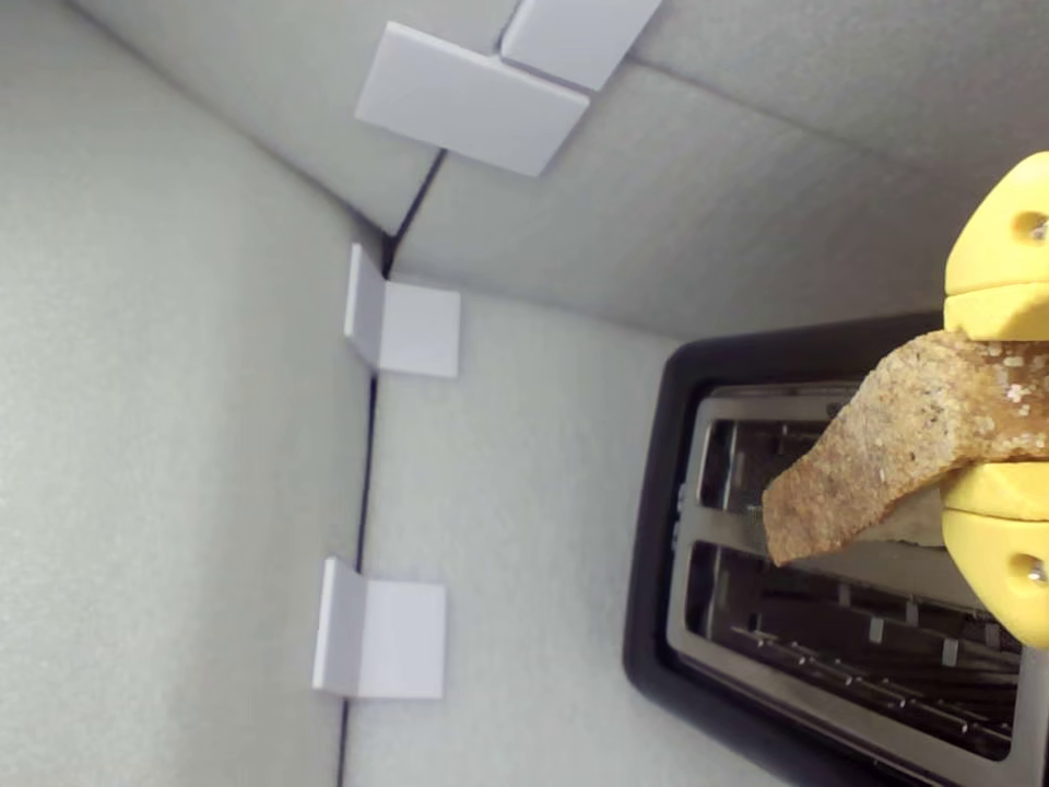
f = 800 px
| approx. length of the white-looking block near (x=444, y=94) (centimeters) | 11.9 |
